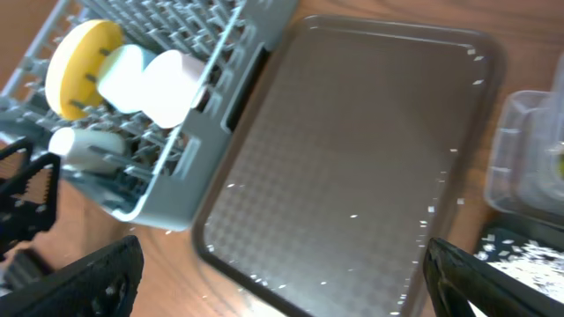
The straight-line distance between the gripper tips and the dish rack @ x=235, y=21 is 37.6 cm.
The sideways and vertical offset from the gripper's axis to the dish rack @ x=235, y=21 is 6.3 cm left and 7.9 cm up.
